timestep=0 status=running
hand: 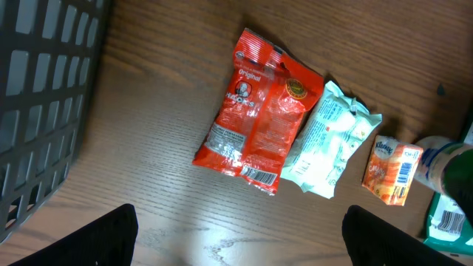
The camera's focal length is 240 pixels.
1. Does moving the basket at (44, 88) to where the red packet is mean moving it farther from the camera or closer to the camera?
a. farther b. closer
a
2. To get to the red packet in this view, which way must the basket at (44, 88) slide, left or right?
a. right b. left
a
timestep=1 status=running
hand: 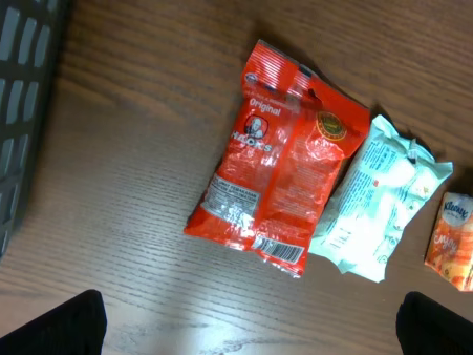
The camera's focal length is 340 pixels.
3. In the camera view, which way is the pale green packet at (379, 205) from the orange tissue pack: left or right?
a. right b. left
b
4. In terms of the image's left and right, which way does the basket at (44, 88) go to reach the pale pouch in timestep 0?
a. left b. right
b
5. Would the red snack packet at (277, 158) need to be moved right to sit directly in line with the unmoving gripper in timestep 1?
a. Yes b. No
b
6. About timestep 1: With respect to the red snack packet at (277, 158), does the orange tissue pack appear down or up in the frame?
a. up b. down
b
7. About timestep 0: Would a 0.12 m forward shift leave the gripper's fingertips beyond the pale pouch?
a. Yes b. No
b
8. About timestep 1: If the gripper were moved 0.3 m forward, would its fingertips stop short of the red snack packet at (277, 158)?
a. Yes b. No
b
